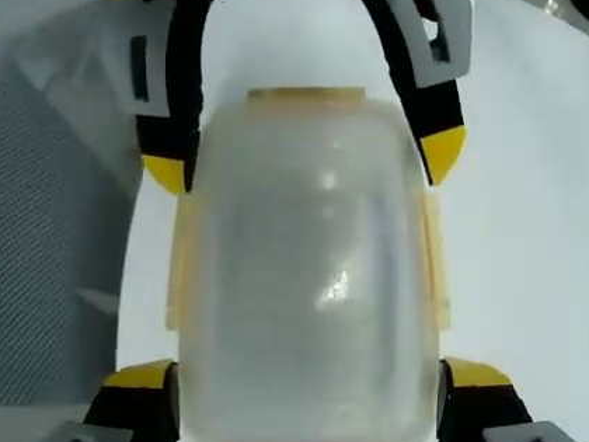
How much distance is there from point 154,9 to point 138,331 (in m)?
0.194

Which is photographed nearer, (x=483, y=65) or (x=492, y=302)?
(x=492, y=302)

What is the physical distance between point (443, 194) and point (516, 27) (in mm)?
368

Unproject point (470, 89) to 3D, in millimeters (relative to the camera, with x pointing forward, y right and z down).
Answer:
(235, 172, -131)

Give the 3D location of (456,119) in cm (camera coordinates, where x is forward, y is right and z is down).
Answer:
(9.3, 5.9, -3.7)

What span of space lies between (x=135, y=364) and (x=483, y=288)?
25.3cm

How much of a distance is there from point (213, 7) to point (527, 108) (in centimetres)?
39.2

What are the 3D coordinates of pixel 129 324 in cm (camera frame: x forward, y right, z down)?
(18.1, -11.9, 7.4)

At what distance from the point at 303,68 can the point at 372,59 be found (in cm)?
6.8

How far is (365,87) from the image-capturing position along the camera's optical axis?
0.770 ft

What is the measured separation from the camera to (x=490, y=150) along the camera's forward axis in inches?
8.30

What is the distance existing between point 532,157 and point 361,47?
0.654 feet

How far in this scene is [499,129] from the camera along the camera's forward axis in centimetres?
21.8

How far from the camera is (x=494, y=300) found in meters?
0.172

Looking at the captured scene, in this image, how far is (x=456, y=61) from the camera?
0.250 feet

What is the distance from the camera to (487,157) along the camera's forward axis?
0.685 ft

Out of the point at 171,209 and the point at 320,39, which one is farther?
the point at 320,39

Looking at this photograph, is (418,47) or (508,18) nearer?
(418,47)

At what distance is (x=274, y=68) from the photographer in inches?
9.78

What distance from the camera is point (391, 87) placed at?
0.770ft

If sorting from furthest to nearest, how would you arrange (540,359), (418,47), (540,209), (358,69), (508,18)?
(508,18), (358,69), (540,209), (540,359), (418,47)

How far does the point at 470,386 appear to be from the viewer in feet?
0.237

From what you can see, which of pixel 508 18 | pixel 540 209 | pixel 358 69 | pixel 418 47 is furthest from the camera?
pixel 508 18
